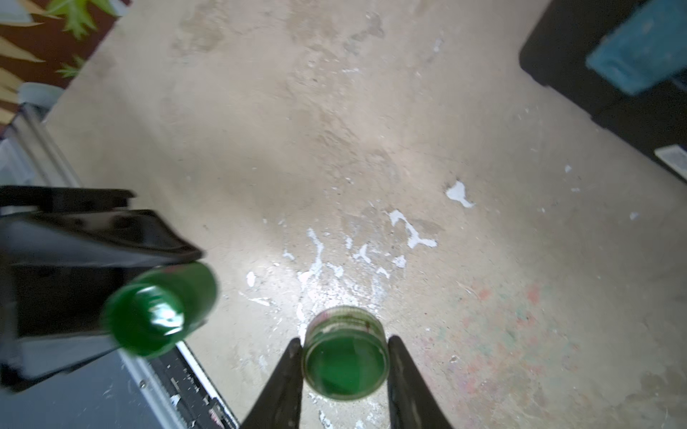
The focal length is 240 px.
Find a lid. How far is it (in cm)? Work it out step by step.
Location: (345, 362)
Edges: (303, 355), (388, 351)
Apparent size = sqrt((388 - 303)^2 + (355 - 351)^2) = 85 px
Actual size: about 3.0 cm
Distance = focal length * actual size / apparent size = 240 * 3.0 / 85 = 8.5 cm
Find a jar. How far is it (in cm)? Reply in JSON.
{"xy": [159, 308], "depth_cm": 9.9}
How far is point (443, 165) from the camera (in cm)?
28.0
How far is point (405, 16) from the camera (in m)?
0.302
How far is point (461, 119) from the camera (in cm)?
28.0
